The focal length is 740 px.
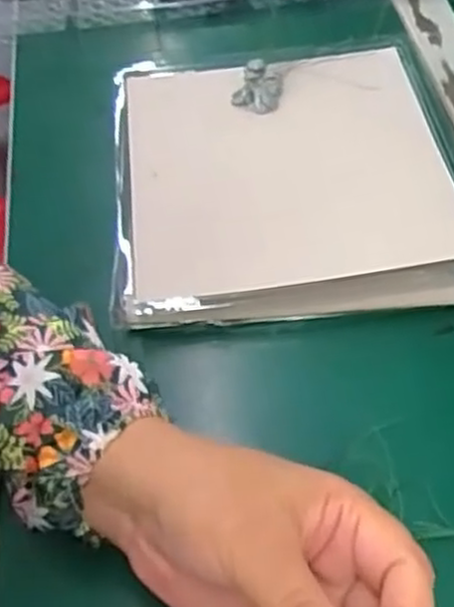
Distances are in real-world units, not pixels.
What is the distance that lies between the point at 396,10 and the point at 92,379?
40.6cm

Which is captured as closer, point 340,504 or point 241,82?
point 340,504

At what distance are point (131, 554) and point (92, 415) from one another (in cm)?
5.4

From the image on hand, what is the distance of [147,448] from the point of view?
0.935 ft

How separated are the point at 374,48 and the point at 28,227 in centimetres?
27.4

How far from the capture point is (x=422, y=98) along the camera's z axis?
1.603 feet

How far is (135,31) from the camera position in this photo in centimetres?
58.2

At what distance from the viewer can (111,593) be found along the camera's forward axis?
343mm

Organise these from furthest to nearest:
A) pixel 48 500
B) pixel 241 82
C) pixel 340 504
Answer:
pixel 241 82 → pixel 48 500 → pixel 340 504

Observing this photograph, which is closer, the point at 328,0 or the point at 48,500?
the point at 48,500

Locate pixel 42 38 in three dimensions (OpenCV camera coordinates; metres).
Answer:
(-0.147, -0.211, 0.574)

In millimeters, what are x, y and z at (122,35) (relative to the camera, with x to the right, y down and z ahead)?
(-84, -215, 582)

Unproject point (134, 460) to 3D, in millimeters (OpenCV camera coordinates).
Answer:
(-35, 59, 282)

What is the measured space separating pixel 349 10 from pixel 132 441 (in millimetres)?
420

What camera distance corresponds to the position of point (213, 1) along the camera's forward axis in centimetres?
58.2

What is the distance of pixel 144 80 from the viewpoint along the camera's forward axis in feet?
1.67

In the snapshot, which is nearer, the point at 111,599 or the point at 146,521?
the point at 146,521

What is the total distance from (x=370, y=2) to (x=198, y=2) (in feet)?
0.45

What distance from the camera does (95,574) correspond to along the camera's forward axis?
0.35 metres

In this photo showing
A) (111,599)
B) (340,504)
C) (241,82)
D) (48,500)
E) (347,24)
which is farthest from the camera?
(347,24)

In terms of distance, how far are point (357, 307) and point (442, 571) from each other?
0.14m

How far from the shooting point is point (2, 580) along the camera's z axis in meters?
0.34

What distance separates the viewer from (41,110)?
54.4cm
